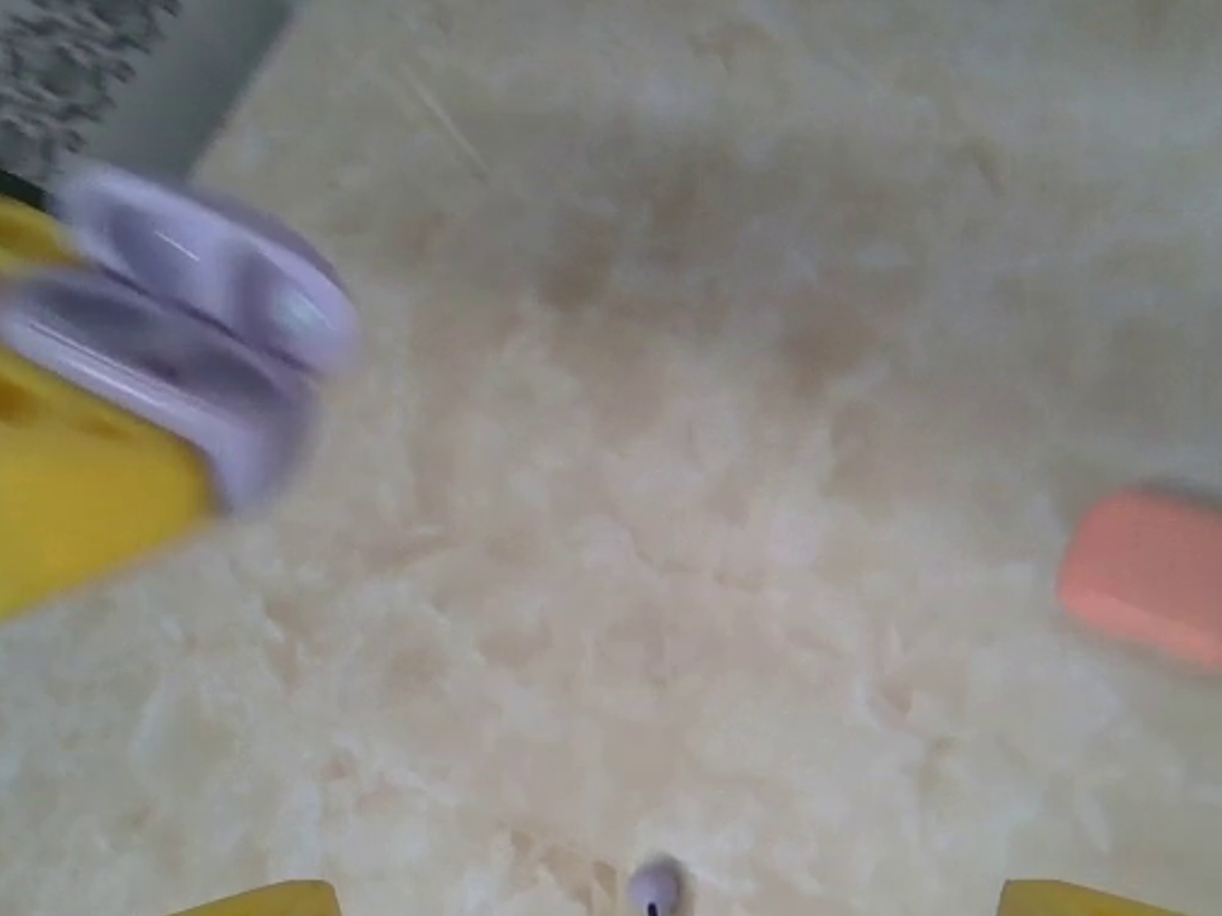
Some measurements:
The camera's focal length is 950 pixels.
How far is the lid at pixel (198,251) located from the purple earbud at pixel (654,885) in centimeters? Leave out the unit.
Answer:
23.4
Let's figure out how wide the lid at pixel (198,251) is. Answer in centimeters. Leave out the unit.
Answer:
1.9
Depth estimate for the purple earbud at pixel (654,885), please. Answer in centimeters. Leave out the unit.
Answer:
31.2
